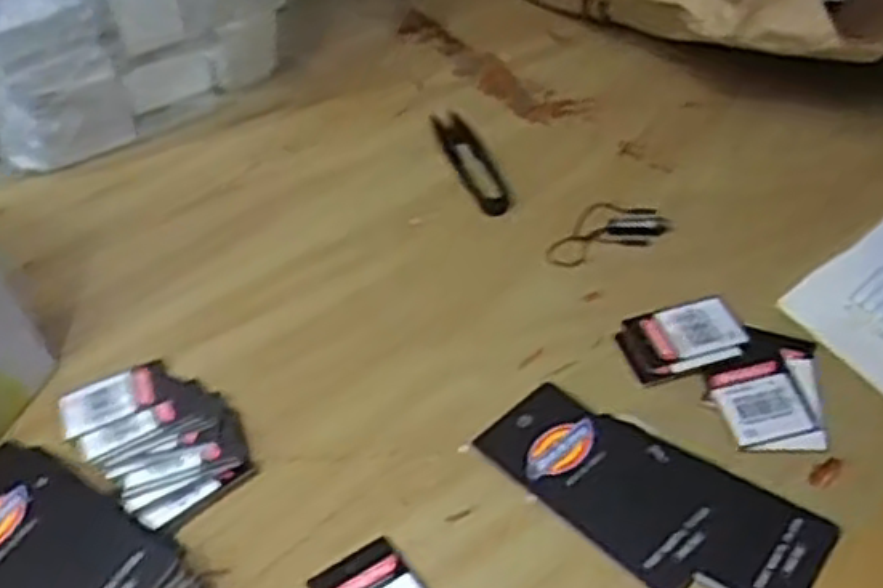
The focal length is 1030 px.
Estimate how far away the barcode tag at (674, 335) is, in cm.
47.7
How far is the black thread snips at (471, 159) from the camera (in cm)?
56.9
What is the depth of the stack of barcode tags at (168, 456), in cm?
45.9
